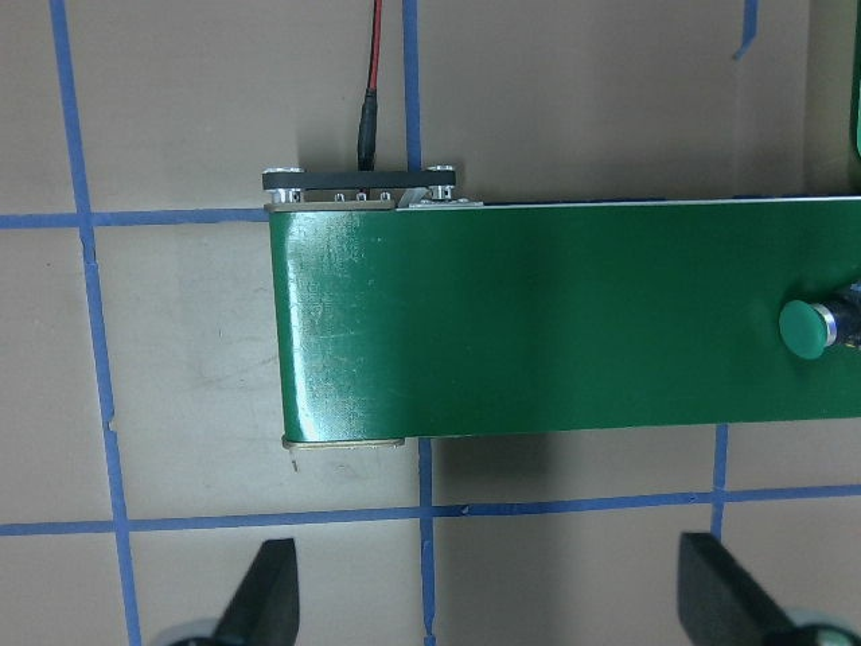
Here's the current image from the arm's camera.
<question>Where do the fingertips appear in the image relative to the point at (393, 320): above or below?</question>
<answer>below</answer>
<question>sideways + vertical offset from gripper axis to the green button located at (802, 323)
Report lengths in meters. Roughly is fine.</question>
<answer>0.22 m right and 0.03 m up</answer>
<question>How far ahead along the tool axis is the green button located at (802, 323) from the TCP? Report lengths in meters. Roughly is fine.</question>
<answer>0.25 m</answer>
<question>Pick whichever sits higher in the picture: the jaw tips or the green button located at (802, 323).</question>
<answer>the green button located at (802, 323)</answer>
